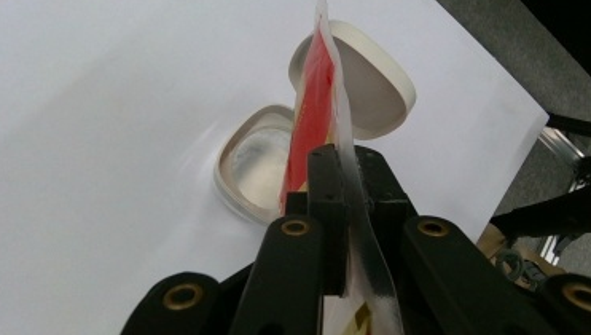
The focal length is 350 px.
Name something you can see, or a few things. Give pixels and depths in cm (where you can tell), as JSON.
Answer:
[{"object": "open round tub", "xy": [252, 173], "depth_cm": 33.0}, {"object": "red-and-clear food pouch", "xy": [316, 112]}]

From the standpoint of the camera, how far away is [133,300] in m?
0.29

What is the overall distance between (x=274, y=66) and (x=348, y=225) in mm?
290

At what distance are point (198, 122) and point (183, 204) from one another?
0.08 m

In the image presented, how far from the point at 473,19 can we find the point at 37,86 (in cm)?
137.2

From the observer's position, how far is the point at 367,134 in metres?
0.22

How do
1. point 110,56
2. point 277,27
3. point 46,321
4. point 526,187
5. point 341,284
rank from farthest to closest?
point 526,187 > point 277,27 > point 110,56 > point 46,321 > point 341,284

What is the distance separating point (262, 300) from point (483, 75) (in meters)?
0.44

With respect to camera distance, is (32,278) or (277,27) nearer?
(32,278)

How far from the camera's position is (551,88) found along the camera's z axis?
129.9 cm

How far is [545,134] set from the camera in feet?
4.16

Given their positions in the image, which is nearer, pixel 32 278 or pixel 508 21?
pixel 32 278

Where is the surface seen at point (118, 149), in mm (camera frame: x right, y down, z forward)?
(-153, -16, 304)

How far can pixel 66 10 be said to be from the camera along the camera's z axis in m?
0.31

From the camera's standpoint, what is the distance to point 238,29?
345 millimetres

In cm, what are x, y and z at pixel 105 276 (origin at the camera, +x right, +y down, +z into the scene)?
(-15.6, 9.0, 28.9)

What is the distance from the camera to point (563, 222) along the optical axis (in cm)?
46.3

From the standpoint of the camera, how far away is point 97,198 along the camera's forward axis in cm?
29.5
